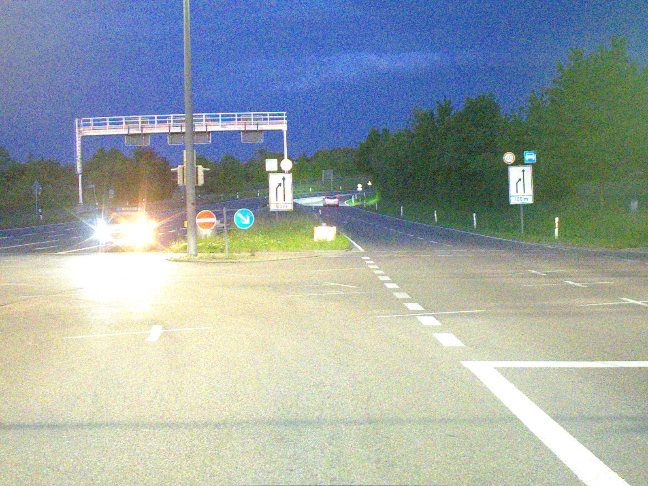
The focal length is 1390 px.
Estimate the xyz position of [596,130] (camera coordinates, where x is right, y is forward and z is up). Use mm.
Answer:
(13842, 70348, 5674)

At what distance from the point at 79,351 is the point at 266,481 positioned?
777 centimetres

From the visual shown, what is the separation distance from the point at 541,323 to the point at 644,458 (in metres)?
10.4

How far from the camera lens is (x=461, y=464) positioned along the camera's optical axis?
8.40 m

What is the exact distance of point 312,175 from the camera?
7433 centimetres

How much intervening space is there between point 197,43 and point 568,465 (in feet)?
120

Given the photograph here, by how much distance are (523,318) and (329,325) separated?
2978 millimetres

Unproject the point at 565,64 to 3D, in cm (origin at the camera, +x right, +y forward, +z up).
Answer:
(1272, 7288, 931)

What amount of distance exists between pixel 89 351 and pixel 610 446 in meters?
7.59

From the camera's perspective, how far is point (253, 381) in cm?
1248

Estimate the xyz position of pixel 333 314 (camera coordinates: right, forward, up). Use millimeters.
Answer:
(140, 20839, -1062)

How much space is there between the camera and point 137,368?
13552 mm

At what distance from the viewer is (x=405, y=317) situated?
65.5 feet

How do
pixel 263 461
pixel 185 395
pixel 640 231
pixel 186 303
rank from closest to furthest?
pixel 263 461 → pixel 185 395 → pixel 186 303 → pixel 640 231

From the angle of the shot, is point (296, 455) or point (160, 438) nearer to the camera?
point (296, 455)

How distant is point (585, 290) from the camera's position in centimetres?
2653

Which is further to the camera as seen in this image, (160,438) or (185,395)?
(185,395)

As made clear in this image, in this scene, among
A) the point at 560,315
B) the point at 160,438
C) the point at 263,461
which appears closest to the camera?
the point at 263,461

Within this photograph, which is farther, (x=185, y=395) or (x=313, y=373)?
(x=313, y=373)

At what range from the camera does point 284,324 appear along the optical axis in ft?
61.8

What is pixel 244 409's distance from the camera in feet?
35.1

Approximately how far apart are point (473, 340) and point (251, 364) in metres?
3.52

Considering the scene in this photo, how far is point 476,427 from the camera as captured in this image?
32.6ft
